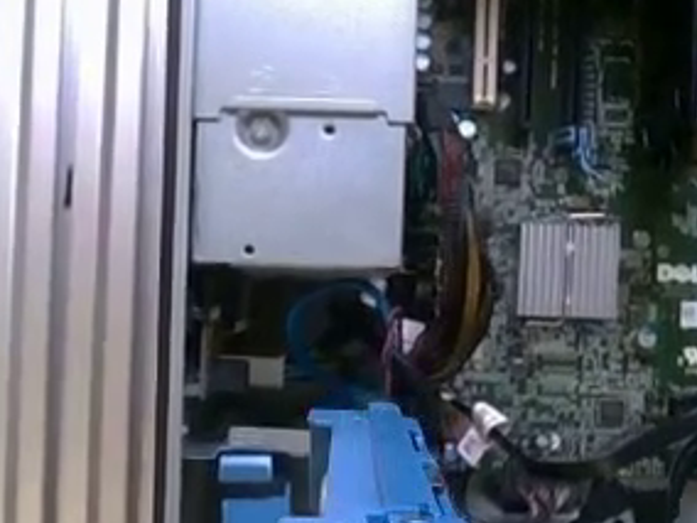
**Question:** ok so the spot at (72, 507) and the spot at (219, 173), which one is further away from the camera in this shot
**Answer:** the spot at (72, 507)

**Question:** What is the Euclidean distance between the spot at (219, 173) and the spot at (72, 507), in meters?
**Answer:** 0.225 m

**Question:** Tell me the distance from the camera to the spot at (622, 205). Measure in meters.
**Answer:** 0.442 m

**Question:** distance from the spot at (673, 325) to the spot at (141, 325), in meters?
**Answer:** 0.243 m

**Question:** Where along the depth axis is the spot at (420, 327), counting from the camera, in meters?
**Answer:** 0.397 m

